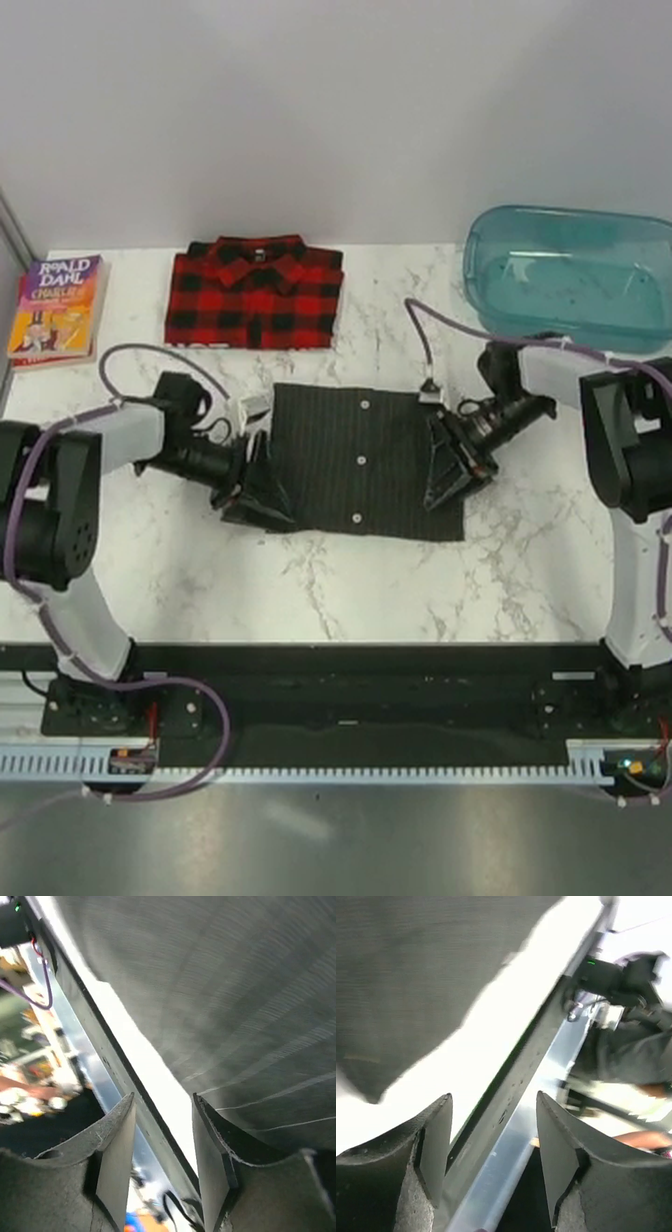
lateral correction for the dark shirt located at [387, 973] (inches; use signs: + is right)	-2
